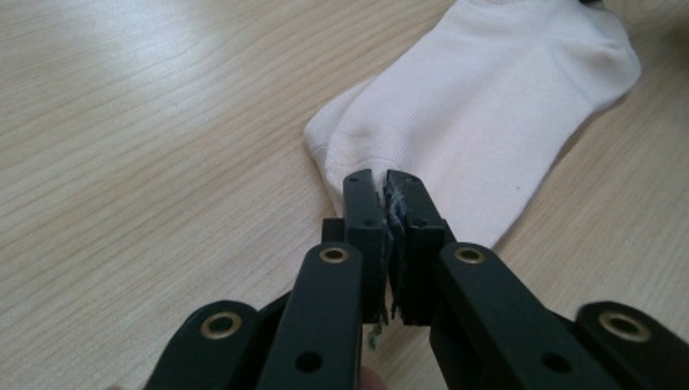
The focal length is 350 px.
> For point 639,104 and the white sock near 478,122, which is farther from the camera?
Point 639,104.
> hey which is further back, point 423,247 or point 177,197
Point 177,197.
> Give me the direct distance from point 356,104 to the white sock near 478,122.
About 5.4 centimetres.
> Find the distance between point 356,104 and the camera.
About 13.2 centimetres.
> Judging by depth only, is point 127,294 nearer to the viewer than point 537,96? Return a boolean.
True
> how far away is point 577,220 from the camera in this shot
About 13.9 centimetres.
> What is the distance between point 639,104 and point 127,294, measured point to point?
About 24.0 centimetres.
